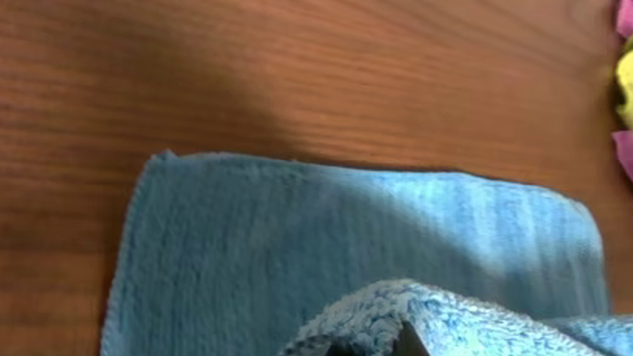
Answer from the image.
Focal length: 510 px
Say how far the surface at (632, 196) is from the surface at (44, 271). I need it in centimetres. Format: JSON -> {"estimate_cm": 40.6}
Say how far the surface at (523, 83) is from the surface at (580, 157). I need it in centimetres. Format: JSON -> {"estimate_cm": 7.5}
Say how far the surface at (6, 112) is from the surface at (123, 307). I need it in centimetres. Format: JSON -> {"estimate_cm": 7.4}
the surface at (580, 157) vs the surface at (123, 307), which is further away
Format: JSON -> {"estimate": "surface at (580, 157)"}
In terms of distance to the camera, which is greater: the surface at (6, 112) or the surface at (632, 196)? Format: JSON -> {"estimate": "surface at (632, 196)"}
